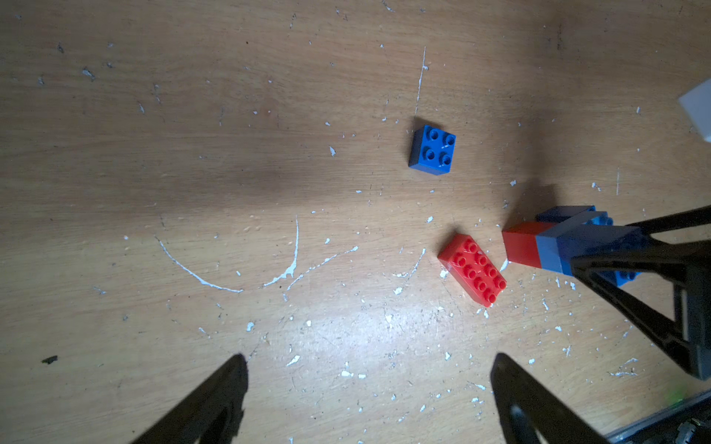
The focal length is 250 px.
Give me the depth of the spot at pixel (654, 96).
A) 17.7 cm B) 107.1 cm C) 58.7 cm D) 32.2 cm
D) 32.2 cm

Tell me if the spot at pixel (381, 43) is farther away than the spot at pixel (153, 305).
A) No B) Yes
B) Yes

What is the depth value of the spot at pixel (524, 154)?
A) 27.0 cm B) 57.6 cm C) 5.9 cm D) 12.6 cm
A) 27.0 cm

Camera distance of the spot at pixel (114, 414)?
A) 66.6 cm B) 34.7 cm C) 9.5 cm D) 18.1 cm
D) 18.1 cm

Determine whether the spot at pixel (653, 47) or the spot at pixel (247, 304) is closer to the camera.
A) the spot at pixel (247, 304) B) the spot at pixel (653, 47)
A) the spot at pixel (247, 304)

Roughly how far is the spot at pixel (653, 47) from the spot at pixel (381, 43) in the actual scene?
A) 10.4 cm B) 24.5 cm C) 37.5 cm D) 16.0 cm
C) 37.5 cm

